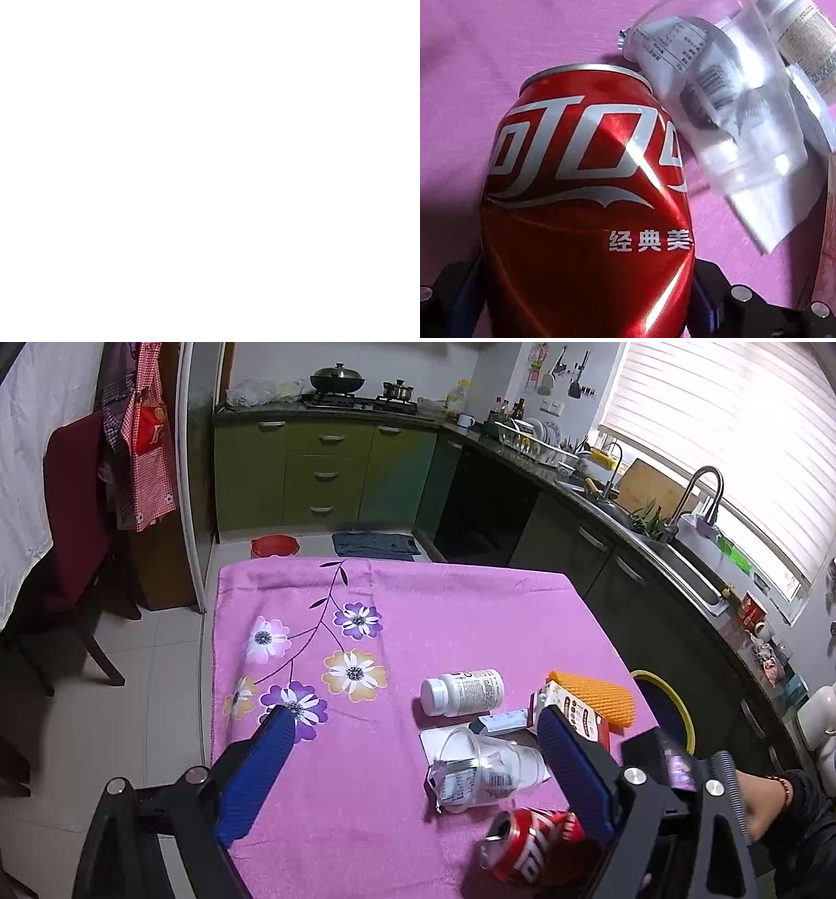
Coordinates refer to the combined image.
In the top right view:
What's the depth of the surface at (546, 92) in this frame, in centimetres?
about 8.9 cm
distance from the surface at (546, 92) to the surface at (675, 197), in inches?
about 2.0 in
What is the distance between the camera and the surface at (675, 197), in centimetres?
about 8.8 cm
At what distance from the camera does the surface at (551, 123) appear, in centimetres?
about 8.4 cm
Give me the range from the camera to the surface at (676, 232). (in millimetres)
about 83 mm
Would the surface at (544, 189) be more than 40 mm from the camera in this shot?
yep
